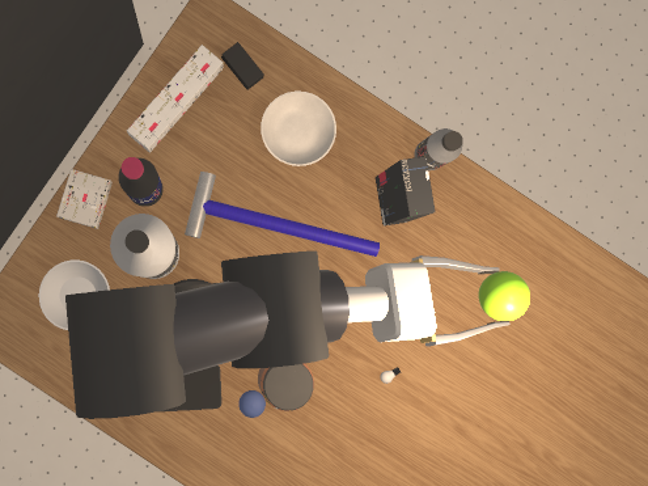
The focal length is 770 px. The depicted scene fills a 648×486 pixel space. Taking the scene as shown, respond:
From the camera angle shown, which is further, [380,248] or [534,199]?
[534,199]

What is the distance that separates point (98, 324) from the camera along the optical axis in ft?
2.237

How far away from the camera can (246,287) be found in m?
0.791

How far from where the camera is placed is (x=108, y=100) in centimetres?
199.6

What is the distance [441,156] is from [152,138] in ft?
1.555

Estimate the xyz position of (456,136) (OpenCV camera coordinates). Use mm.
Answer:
(207, -167, 1235)

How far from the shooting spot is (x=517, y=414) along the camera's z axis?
135.6cm

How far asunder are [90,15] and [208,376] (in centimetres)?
78.6

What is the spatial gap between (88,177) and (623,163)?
5.068 feet

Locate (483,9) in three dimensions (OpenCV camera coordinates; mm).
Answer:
(437, -643, 2167)

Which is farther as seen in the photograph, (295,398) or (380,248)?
(380,248)

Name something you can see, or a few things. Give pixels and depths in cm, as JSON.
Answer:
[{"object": "bottle", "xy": [144, 246], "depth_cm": 97.3}, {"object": "box", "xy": [176, 98], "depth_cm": 126.1}]

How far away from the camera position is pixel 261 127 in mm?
1288

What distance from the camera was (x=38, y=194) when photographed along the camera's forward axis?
1.950 meters

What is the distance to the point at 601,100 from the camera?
220.1 centimetres

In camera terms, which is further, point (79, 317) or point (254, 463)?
point (254, 463)

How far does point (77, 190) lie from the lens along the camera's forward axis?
1239 millimetres

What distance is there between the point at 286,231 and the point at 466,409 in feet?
1.425
